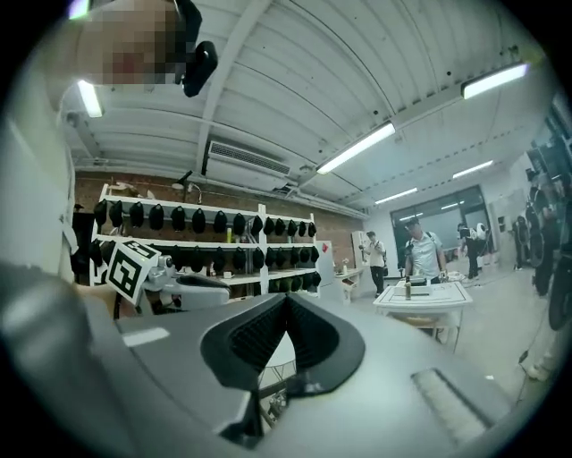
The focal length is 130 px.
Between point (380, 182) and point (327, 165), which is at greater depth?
point (380, 182)

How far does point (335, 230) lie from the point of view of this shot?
3.82 m

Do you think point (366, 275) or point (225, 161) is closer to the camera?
point (225, 161)

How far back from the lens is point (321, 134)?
1.67 m

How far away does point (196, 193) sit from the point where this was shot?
1.91 m

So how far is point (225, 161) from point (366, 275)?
4.41 m

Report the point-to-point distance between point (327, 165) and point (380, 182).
2.16 m

